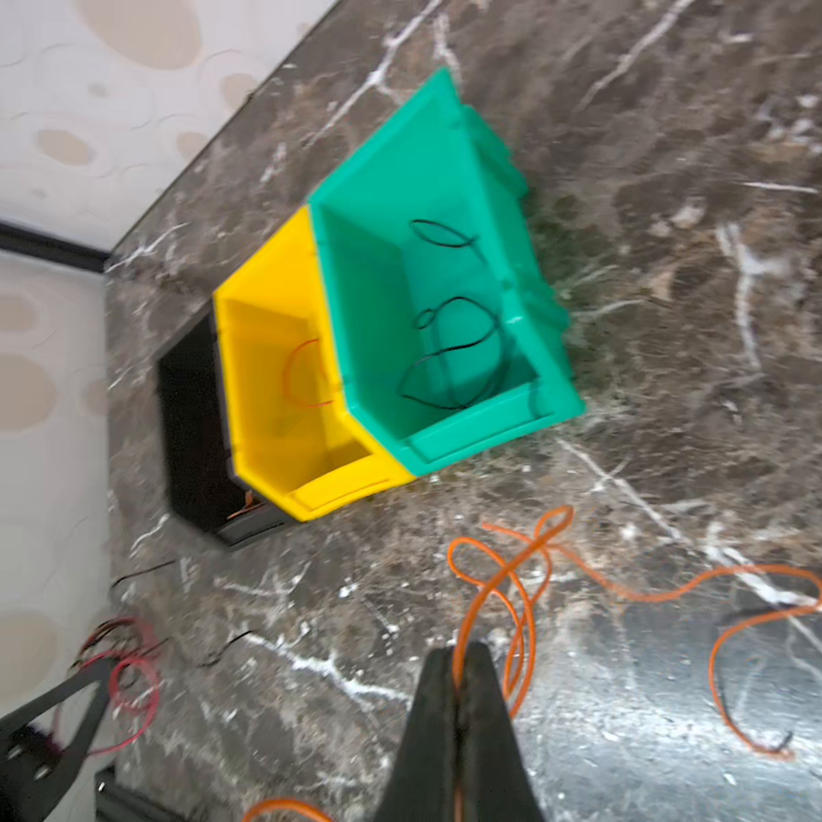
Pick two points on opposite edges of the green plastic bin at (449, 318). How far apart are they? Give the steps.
Physical size: about 18.4 cm
Edges: (382, 126), (486, 448)
Size in the image = sqrt((486 - 382)^2 + (448 - 126)^2) = 338 px
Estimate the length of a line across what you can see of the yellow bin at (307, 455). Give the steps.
Physical size: about 18.3 cm
Edges: (242, 265), (337, 508)
Size in the image = sqrt((337 - 242)^2 + (508 - 265)^2) = 261 px
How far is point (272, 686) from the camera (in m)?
0.425
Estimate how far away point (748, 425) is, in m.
0.221
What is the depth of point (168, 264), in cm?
60.0
